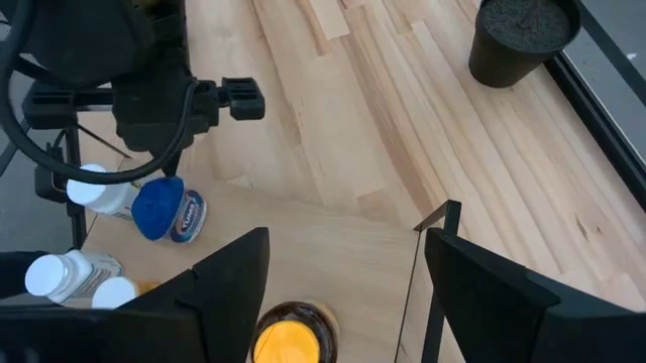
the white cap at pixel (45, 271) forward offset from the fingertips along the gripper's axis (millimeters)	169
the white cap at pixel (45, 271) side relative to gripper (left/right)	left
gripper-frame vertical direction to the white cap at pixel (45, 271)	down
